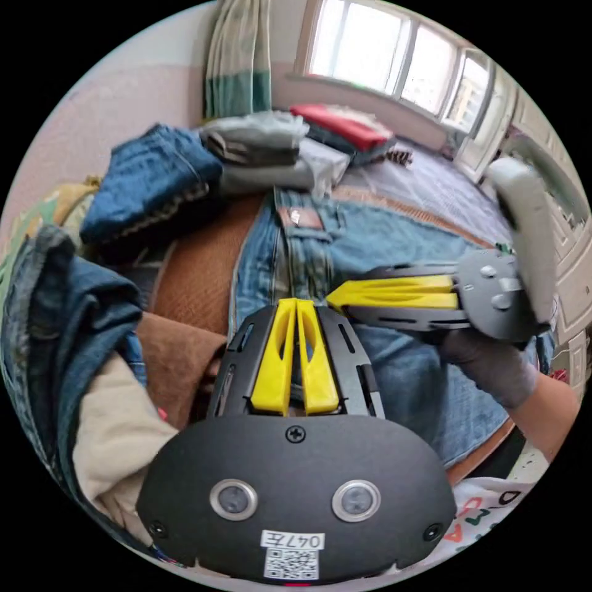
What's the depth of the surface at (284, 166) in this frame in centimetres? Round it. Around 45 centimetres.
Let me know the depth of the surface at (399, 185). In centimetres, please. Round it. Around 73 centimetres.
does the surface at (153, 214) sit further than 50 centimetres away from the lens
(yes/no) No.
